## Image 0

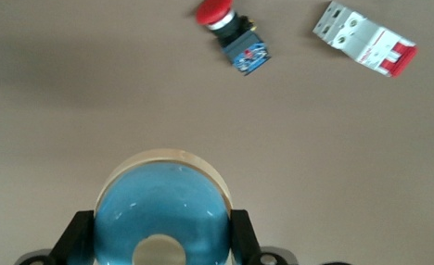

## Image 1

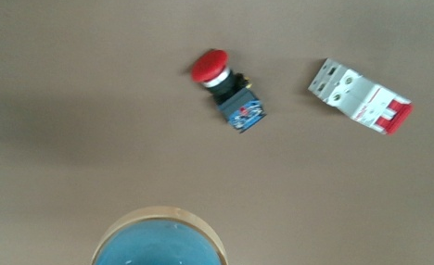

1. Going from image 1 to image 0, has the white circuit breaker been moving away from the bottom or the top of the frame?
the bottom
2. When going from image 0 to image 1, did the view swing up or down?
up
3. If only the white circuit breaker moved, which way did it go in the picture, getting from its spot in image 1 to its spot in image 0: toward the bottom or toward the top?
toward the top
